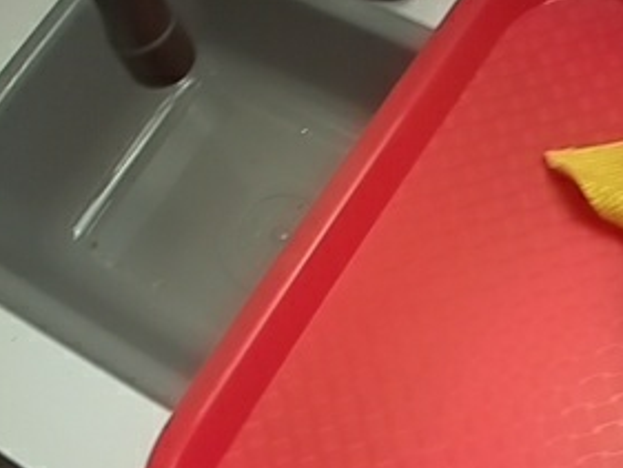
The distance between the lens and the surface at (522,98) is 28.3 centimeters.
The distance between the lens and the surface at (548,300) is 24.7 centimeters.
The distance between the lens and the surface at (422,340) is 25.1 centimeters.
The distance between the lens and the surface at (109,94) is 37.7 centimeters.
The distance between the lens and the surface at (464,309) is 25.3 centimeters.
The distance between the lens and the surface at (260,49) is 37.3 centimeters.
